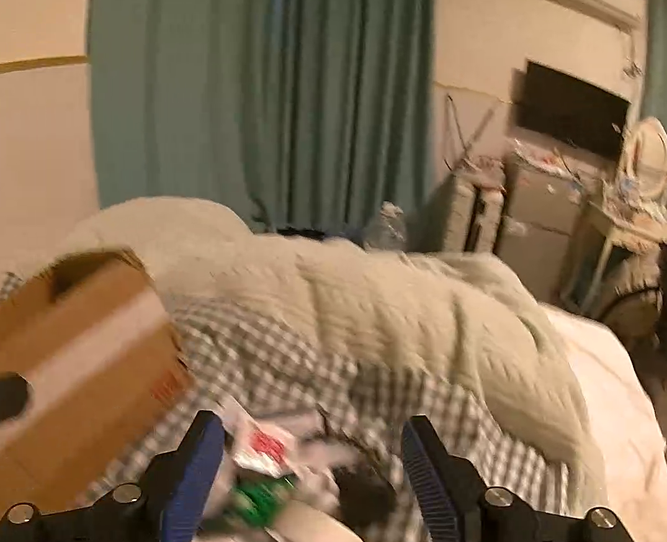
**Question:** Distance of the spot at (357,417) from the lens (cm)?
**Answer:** roughly 43.0 centimetres

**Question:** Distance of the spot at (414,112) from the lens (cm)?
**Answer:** roughly 212.2 centimetres

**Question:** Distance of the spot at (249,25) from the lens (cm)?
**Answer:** roughly 165.6 centimetres

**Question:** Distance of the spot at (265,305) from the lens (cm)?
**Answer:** roughly 48.8 centimetres

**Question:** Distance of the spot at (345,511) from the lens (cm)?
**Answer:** roughly 27.4 centimetres

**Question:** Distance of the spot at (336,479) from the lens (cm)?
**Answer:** roughly 29.8 centimetres

